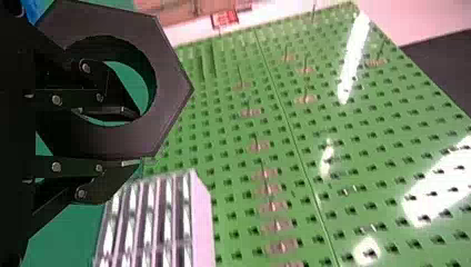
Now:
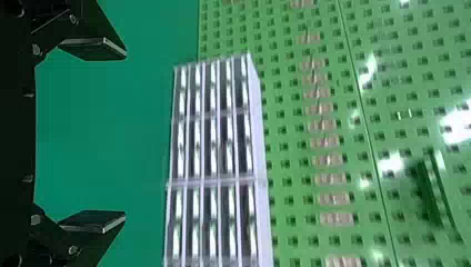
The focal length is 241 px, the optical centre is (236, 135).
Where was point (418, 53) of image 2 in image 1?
[365, 161]
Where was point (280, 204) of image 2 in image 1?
out of view
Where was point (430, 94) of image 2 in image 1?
[387, 203]
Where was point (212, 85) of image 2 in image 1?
[149, 209]
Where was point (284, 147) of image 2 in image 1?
out of view
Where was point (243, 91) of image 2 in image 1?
[184, 218]
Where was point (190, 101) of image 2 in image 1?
[120, 231]
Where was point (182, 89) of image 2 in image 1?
[112, 215]
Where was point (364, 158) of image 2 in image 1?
out of view
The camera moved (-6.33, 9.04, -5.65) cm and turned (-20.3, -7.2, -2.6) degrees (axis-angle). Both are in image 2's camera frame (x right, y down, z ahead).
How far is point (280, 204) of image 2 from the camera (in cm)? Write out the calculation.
Same point in image 1: out of view, so can't triangulate
Estimated depth ~ 63.9 cm
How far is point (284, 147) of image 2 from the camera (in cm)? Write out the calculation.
Same point in image 1: out of view, so can't triangulate
Estimated depth ~ 69.0 cm
